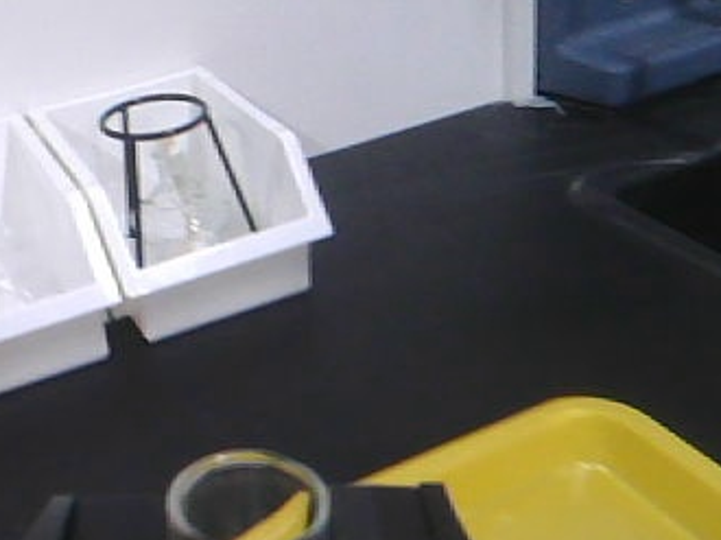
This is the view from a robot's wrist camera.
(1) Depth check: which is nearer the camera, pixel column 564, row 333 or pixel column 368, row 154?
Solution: It's pixel column 564, row 333.
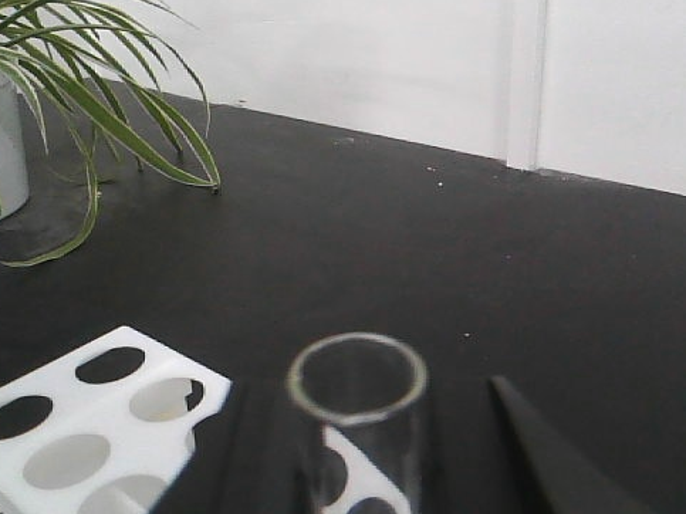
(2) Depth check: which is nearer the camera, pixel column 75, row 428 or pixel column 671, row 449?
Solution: It's pixel column 75, row 428.
